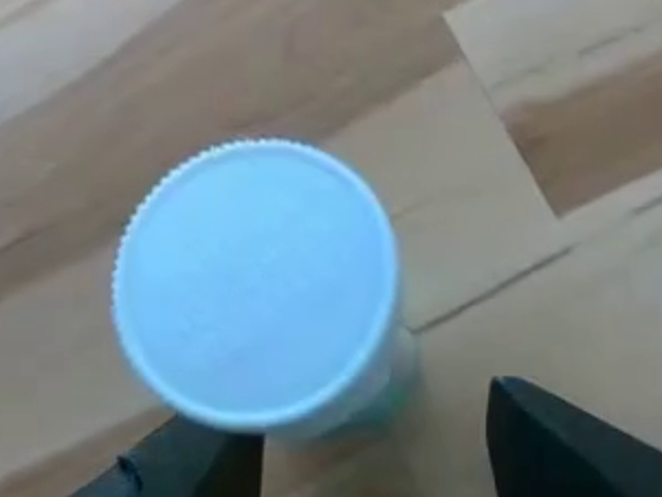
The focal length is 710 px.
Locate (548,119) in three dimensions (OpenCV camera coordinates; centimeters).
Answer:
(3.8, -2.3, 12.7)

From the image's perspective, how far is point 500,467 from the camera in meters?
0.098

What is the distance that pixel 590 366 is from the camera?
11.5 cm

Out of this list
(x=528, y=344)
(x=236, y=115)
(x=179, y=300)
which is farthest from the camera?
(x=236, y=115)

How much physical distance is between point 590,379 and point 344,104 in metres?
0.065

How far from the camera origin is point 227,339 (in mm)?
65

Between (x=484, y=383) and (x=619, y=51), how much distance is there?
0.208ft

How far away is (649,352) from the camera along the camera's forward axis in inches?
4.49

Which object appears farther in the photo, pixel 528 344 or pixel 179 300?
pixel 528 344

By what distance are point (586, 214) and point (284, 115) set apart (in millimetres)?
57

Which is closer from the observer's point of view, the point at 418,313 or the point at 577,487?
the point at 577,487

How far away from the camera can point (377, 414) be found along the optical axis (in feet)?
0.389

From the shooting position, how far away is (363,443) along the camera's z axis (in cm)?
11.8

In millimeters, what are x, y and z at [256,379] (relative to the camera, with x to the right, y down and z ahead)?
(-7, 12, 63)

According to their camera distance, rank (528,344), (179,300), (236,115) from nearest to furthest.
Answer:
(179,300) < (528,344) < (236,115)

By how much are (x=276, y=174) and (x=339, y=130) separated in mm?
67

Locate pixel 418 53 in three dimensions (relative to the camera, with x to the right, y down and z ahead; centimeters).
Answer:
(1.6, -3.6, 13.4)

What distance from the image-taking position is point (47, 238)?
0.139m

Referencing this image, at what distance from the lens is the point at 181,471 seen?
7.1 centimetres

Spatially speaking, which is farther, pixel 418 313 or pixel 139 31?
pixel 139 31

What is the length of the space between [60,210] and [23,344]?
0.088ft

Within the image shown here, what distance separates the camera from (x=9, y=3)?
154 mm

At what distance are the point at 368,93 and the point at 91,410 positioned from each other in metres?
0.077
